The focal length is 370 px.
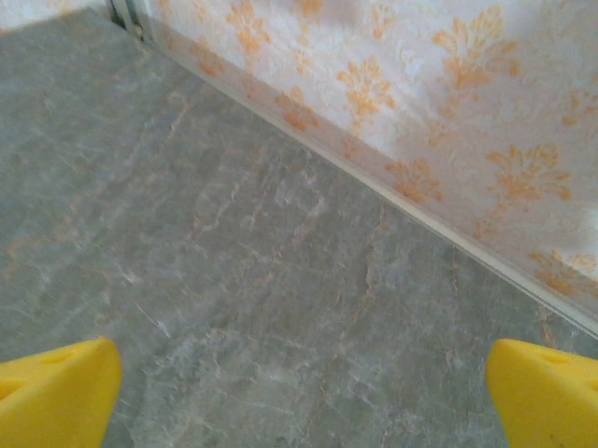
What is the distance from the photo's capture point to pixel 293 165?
0.295 metres

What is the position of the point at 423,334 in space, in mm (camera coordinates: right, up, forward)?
(73, -69, 220)

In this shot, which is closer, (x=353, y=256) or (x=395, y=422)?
(x=395, y=422)

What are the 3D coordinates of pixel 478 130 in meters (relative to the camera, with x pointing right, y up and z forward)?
(0.126, 0.065, 0.261)

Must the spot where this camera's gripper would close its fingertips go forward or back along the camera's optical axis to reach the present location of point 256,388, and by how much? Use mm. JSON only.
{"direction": "forward", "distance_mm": 102}

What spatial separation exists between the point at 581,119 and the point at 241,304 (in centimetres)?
23.2

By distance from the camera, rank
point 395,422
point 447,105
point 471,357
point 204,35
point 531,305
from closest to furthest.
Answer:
point 395,422 → point 471,357 → point 531,305 → point 447,105 → point 204,35

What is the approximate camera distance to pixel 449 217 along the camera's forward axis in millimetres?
323

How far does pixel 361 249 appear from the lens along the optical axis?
0.829 ft

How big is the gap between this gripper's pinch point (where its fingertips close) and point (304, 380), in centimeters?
11.9

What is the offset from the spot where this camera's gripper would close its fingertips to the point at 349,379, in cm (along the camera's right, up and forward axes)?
(2.6, -5.3, 10.8)

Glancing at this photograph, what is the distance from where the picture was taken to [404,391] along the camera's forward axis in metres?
0.200

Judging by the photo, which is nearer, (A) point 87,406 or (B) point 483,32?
(A) point 87,406

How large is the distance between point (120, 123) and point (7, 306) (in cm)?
16.7

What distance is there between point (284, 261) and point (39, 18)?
0.405 meters

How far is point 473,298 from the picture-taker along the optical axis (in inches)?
9.32

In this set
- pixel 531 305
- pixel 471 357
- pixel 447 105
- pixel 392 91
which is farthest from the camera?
pixel 392 91

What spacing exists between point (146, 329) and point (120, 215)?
3.52 inches

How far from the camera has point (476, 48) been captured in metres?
0.229

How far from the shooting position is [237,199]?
0.271 metres

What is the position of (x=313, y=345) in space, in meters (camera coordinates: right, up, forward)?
(0.006, -0.072, 0.211)

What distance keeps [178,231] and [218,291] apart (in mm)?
55

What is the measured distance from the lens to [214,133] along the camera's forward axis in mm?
311

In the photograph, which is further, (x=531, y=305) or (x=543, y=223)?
(x=543, y=223)

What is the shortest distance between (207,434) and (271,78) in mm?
318

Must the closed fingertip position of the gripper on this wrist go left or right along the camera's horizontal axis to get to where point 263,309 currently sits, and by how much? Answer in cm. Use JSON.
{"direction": "left", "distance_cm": 2.4}

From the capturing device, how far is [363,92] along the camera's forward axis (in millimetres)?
308
